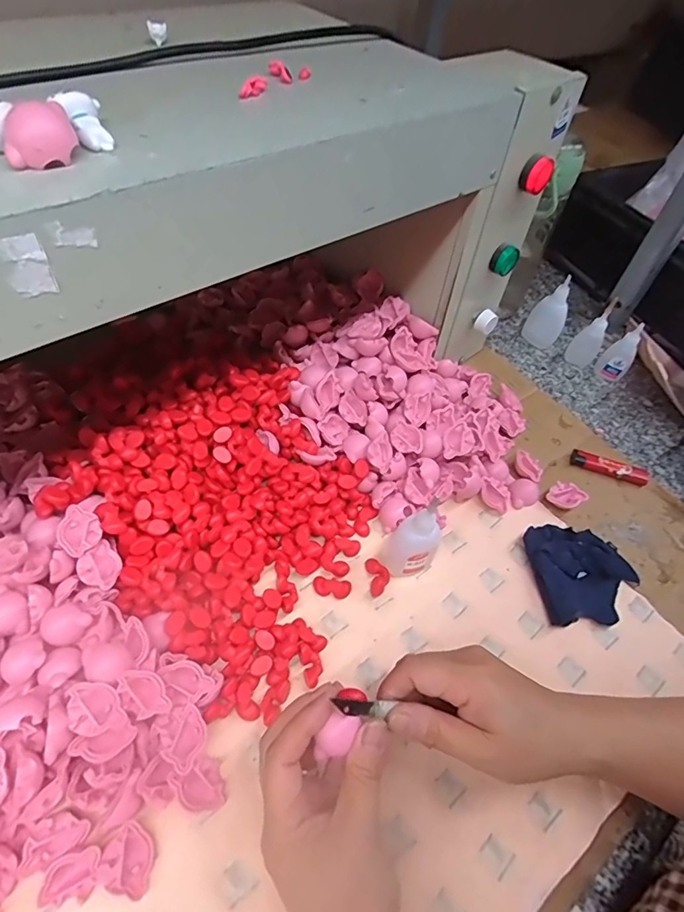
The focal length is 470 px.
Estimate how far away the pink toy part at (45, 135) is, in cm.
21.2
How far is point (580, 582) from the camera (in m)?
0.41
